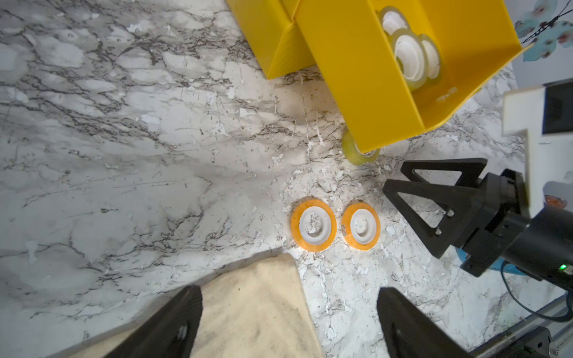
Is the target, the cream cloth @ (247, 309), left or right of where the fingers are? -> left
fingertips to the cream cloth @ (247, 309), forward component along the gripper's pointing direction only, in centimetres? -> 5.5
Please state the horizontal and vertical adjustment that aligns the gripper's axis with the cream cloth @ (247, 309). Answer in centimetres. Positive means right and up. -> (-3.9, -9.5)
